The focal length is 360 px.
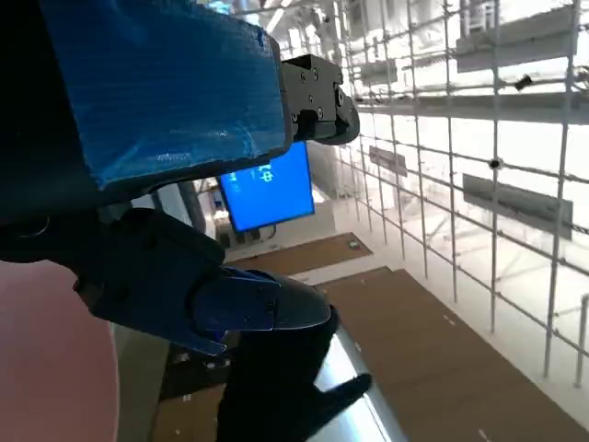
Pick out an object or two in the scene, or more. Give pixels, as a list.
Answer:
- blue screen [266, 194]

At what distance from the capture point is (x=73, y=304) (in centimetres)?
23.7
